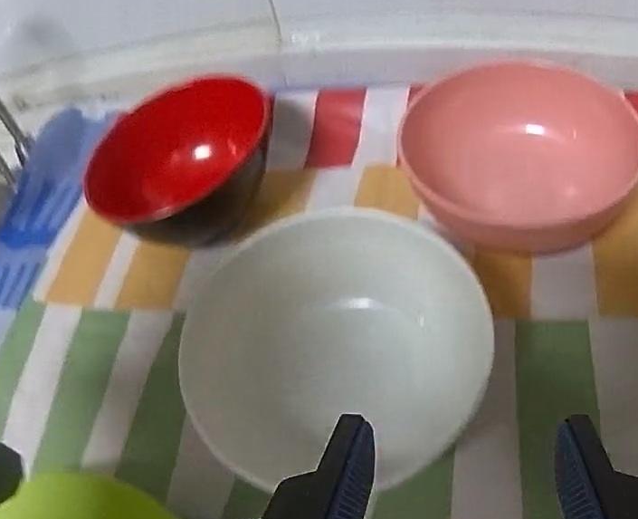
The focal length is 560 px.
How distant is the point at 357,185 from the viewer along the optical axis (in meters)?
0.345

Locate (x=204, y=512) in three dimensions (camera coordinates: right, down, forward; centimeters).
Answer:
(-6.0, 11.7, 24.6)

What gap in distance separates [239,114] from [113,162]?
0.288ft

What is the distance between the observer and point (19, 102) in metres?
0.509

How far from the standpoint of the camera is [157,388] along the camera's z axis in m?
0.295

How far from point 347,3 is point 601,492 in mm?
358

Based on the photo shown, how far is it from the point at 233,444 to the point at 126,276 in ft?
0.577

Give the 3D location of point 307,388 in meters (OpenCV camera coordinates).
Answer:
(-0.007, 0.062, 0.268)

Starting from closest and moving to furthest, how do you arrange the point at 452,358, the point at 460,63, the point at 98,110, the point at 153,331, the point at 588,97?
the point at 452,358 < the point at 588,97 < the point at 153,331 < the point at 460,63 < the point at 98,110

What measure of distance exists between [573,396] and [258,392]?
147 mm

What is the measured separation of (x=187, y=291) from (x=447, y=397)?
176 millimetres

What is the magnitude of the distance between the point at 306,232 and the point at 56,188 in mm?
296

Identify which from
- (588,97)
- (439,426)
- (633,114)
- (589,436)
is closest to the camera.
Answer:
(589,436)

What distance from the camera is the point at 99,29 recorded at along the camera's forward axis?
431mm

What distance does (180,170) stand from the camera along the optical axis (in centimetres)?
36.2

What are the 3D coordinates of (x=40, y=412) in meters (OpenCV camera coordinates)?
(-0.177, 0.089, 0.307)

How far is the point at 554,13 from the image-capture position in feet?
1.047

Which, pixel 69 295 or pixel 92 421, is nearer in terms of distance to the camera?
pixel 92 421

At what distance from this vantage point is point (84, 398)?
304 mm

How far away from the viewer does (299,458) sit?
0.770 ft

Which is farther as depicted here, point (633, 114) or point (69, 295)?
point (69, 295)

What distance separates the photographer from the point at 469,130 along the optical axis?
31.1 centimetres

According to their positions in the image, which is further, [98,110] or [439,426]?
[98,110]
